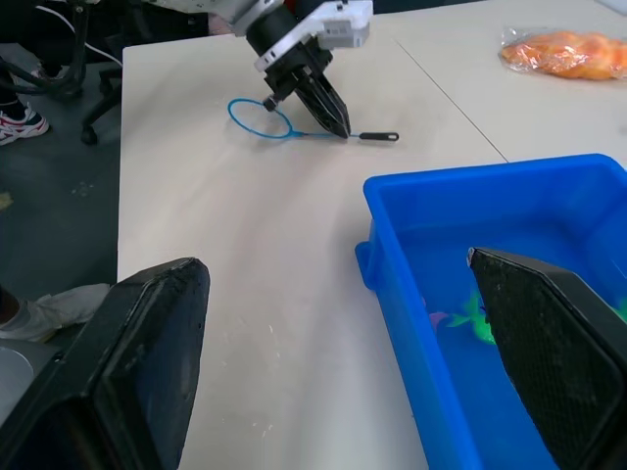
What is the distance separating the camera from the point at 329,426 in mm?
240

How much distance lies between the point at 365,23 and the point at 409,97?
6.95 inches

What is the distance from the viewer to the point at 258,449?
0.765ft

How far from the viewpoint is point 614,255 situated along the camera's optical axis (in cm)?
27.8

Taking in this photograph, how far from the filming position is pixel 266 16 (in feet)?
1.069

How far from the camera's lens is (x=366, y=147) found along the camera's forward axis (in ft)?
1.363

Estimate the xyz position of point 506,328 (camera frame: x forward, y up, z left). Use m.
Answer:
(0.083, -0.021, -0.043)

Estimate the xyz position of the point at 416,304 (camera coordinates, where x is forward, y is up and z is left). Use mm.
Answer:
(204, -38, -55)

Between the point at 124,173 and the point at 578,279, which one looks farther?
the point at 124,173

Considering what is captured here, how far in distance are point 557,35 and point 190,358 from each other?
643 millimetres

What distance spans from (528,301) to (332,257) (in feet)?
0.815

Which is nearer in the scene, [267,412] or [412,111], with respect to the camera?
[267,412]

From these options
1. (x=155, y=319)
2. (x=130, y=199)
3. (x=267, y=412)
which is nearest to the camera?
(x=155, y=319)

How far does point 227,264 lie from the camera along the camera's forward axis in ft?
1.051

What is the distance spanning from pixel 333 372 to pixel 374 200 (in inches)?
4.74

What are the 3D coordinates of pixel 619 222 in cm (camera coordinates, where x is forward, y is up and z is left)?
(27.3, 0.7, -22.1)

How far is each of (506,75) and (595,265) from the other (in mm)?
329

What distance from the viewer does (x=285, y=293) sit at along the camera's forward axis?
302 mm

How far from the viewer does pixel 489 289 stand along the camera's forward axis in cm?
9.2

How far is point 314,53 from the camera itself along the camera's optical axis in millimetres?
341

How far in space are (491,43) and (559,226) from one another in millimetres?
390

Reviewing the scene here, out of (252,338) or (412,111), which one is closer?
(252,338)

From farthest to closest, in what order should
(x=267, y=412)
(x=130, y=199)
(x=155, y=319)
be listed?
(x=130, y=199)
(x=267, y=412)
(x=155, y=319)
